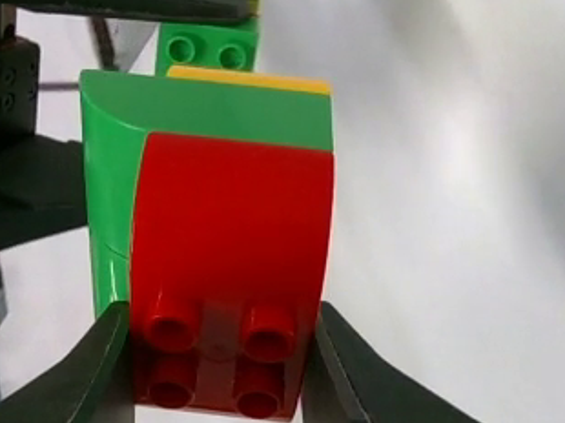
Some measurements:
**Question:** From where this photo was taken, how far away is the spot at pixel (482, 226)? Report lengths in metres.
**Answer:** Around 0.312 m

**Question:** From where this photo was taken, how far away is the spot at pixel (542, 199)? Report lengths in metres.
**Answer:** Around 0.289 m

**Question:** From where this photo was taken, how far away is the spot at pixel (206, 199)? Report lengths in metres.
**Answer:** Around 0.114 m

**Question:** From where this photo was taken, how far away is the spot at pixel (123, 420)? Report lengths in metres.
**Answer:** Around 0.114 m

